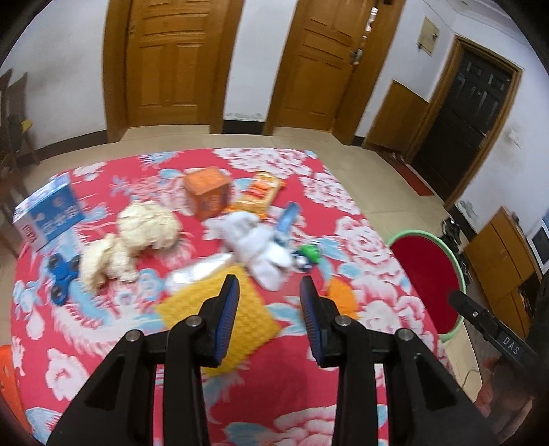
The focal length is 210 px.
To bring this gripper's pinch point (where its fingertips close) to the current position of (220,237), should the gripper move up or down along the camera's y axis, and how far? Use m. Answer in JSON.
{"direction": "up", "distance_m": 0.022}

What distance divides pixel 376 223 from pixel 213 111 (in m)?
1.435

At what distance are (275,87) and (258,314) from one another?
1.685m

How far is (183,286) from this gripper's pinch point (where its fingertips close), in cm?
8.3

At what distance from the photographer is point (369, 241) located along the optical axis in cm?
29.3

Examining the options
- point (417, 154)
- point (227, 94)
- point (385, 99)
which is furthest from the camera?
point (417, 154)

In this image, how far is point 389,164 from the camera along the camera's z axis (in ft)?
6.634

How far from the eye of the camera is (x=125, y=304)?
16.2 cm

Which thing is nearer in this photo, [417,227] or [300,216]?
[300,216]

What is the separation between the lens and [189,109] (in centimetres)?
149.4

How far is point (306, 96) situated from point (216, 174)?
1954 mm

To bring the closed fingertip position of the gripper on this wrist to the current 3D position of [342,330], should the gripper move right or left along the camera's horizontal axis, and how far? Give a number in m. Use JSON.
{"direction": "right", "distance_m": 0.027}

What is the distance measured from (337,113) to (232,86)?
1.252m

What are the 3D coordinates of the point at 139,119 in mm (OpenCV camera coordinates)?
(-1173, -954, 1409)

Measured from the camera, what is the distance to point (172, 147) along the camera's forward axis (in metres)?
1.317

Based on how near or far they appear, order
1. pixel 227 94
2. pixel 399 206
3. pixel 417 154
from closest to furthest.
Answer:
pixel 227 94
pixel 399 206
pixel 417 154

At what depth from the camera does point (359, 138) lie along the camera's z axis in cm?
200.1

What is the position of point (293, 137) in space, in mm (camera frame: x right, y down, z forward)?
(200, -828, 1807)

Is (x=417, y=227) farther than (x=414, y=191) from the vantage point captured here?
No

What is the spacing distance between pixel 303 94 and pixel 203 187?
1955mm

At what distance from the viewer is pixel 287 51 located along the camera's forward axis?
1.159m

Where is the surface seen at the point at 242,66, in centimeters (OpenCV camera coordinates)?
(-21.6, -115.9, 118.4)

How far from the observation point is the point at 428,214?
1.537 metres

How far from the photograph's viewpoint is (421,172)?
2.145m

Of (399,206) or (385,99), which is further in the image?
(385,99)

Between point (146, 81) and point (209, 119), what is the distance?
69.2cm

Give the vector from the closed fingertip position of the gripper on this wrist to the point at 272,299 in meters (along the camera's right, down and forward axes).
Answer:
(0.001, 0.038, 0.075)
